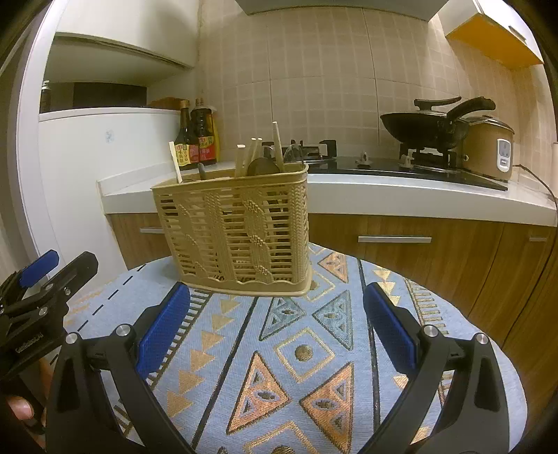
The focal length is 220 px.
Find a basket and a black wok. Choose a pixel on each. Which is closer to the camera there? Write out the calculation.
Basket: at (237, 235), depth ≈ 22.7 cm
Black wok: at (425, 128), depth ≈ 42.8 cm
Compare the depths: 22.7 < 42.8
Closer to the camera: basket
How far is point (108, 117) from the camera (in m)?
0.411
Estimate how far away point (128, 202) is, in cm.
41.9
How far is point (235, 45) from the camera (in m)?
0.715
